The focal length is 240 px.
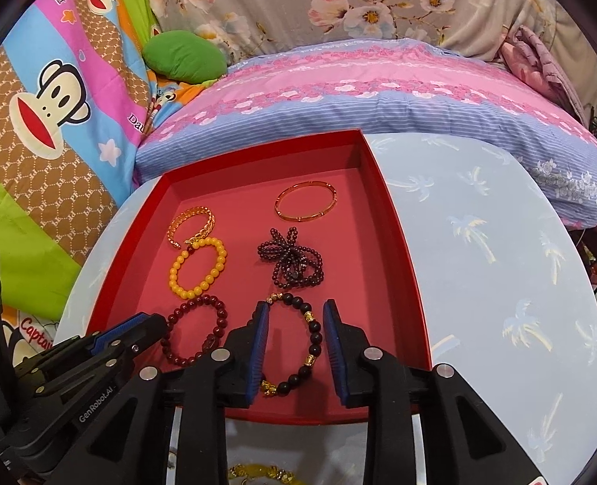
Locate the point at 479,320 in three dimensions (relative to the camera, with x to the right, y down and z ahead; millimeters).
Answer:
(127, 53, 127)

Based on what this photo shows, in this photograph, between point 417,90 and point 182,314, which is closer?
point 182,314

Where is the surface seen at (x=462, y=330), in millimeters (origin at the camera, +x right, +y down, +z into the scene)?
(111, 58, 128)

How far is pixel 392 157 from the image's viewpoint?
0.847ft

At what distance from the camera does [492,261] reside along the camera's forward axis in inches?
5.90

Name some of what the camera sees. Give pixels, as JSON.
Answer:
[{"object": "yellow-green bracelet", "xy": [263, 475]}, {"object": "black bracelet", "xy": [309, 334]}]

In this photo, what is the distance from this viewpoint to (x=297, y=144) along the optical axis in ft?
0.780

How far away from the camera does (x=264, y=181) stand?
274 millimetres

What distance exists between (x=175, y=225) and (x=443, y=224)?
28.5cm

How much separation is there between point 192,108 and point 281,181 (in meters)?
0.446

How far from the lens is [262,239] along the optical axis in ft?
0.717

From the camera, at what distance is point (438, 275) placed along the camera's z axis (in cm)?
15.8

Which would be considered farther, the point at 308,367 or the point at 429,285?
the point at 429,285

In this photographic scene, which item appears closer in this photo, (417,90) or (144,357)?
(144,357)

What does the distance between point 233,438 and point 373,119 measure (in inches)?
15.88

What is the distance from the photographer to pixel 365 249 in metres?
0.187

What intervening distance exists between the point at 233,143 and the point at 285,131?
9.3 centimetres

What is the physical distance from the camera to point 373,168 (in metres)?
0.187
